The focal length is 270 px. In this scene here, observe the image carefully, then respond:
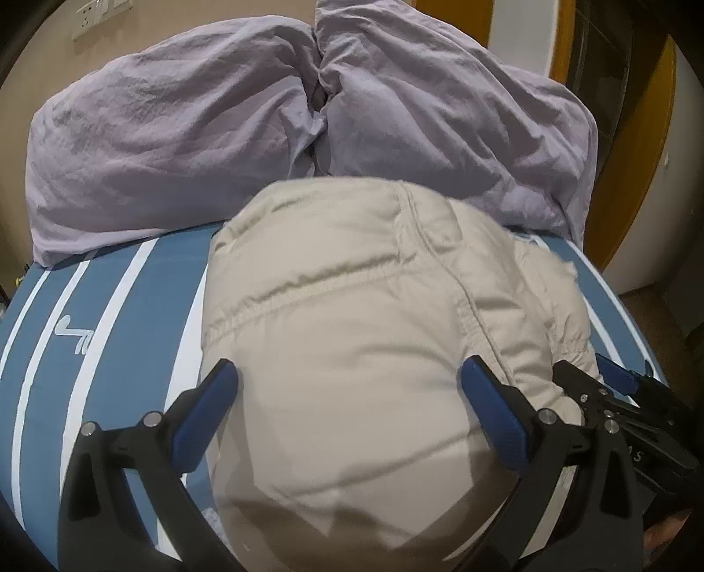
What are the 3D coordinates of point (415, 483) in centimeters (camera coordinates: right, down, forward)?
(2.4, 7.3, 7.8)

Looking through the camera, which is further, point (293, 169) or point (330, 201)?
point (293, 169)

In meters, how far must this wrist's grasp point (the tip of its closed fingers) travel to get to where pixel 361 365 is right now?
0.024

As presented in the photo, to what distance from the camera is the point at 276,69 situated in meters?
0.274

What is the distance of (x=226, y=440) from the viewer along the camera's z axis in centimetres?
9.6

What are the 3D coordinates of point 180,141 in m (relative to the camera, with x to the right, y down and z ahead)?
(-0.212, -0.181, 0.251)

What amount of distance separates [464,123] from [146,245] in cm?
47.8

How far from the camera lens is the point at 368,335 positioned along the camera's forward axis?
4.48 inches

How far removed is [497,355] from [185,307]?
0.277 metres

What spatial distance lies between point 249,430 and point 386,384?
6.1 centimetres

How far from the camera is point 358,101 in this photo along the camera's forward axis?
0.286 metres

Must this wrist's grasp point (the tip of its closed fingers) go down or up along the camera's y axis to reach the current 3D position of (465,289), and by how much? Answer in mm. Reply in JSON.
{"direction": "up", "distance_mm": 34}

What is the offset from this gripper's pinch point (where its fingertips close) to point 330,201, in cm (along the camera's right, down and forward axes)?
(-1.2, -9.0, 3.7)

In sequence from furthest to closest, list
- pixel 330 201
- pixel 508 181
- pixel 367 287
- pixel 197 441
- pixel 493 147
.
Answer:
pixel 508 181
pixel 493 147
pixel 330 201
pixel 367 287
pixel 197 441

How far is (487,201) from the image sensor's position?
36.9cm

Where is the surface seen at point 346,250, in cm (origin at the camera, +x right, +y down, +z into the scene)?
(-0.2, -1.9, 14.0)

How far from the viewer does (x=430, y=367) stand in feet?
0.354

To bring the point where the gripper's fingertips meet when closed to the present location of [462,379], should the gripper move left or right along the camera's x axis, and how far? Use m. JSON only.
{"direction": "right", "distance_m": 0.049}

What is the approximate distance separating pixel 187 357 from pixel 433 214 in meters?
0.233

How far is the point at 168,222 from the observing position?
0.317m

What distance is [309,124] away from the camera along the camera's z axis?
0.318 m

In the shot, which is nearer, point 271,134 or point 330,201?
point 330,201

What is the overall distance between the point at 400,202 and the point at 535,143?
1.210 feet

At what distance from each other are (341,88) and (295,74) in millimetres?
83

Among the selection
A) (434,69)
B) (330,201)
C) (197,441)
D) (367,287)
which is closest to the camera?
(197,441)

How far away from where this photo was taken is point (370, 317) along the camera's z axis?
11.9cm

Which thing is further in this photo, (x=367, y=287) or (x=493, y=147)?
(x=493, y=147)
